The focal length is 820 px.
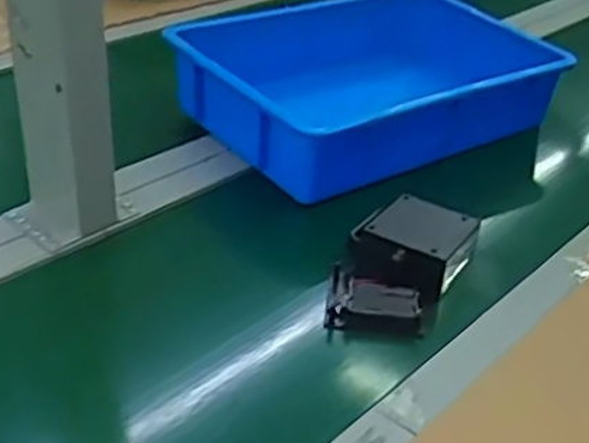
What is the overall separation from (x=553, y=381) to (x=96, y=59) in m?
0.60

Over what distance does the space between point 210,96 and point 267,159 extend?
0.10 m

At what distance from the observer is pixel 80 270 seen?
920 millimetres

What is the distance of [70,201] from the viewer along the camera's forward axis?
717 mm

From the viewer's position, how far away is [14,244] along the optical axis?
0.72 m

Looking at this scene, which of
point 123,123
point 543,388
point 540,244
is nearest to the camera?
point 540,244

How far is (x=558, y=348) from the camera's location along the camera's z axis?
2.856 ft

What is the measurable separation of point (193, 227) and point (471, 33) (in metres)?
0.46

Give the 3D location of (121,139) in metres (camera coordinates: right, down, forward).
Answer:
(-0.260, -0.123, 1.245)

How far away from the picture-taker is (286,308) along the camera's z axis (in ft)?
2.90

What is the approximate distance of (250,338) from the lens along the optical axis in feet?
2.97

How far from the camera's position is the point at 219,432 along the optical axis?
3.097ft

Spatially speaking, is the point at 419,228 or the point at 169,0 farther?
the point at 169,0

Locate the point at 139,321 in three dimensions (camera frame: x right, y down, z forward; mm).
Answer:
(-174, 113, 928)

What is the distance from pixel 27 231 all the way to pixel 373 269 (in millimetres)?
306

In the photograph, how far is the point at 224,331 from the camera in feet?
3.00

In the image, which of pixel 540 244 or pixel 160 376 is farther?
pixel 160 376

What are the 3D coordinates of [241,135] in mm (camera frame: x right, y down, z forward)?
(-55, -88, 842)

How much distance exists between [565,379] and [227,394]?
1.247 feet

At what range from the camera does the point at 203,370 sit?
0.93 m

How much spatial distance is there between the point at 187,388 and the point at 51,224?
0.30 meters

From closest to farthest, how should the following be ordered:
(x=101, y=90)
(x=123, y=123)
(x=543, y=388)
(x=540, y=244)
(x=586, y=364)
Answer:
(x=101, y=90)
(x=540, y=244)
(x=586, y=364)
(x=543, y=388)
(x=123, y=123)

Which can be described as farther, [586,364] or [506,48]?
[506,48]
